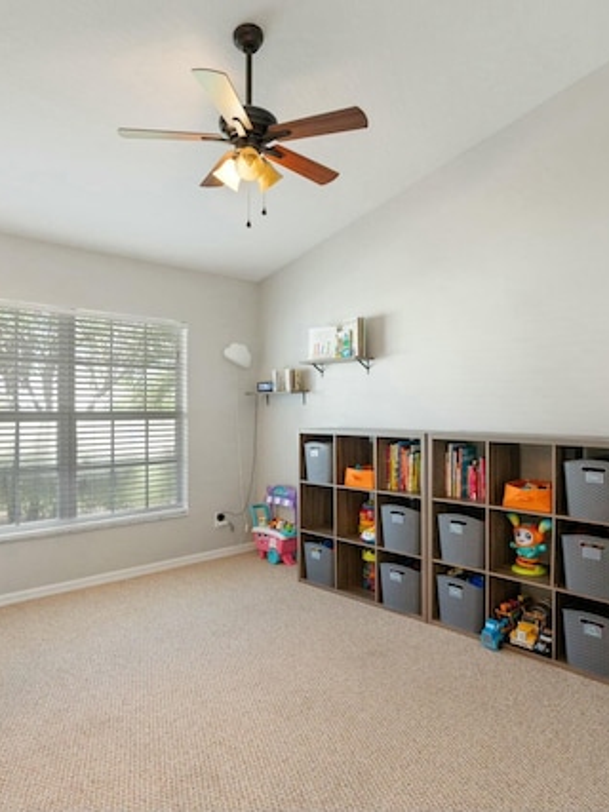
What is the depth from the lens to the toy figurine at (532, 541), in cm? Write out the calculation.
Edge pixels: (529, 517), (529, 577)
Physical span across the line of sight: about 32.8 cm
Span in the image = 577 - 517 = 60 px
Focal length: about 530 px
Depth = focal length * physical span / span in the image = 530 * 32.8 / 60 = 289.7 cm
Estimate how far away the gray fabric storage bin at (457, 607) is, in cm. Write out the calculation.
Edge pixels: (460, 575), (460, 631)
Physical span across the line of sight: about 32.2 cm
Span in the image = 631 - 575 = 56 px
Depth = focal length * physical span / span in the image = 530 * 32.2 / 56 = 304.8 cm
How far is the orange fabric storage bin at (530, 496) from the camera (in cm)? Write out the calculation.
Edge pixels: (502, 493), (552, 497)
Physical span across the line of sight: about 26.8 cm
Span in the image = sqrt((552 - 502)^2 + (497 - 493)^2) = 50 px
Depth = focal length * physical span / span in the image = 530 * 26.8 / 50 = 284.1 cm
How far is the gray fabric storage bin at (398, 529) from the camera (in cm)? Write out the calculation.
Edge pixels: (400, 505), (400, 553)
Physical span across the line of sight: about 31.0 cm
Span in the image = 553 - 505 = 48 px
Depth = focal length * physical span / span in the image = 530 * 31.0 / 48 = 342.3 cm
